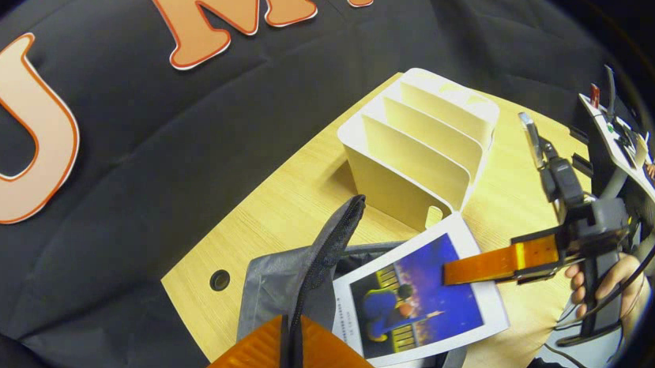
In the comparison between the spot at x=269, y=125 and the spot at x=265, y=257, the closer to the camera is the spot at x=265, y=257.
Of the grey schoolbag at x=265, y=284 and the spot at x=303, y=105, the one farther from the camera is the spot at x=303, y=105.
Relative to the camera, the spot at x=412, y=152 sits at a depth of 48 centimeters.
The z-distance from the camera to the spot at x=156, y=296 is 52 centimeters.
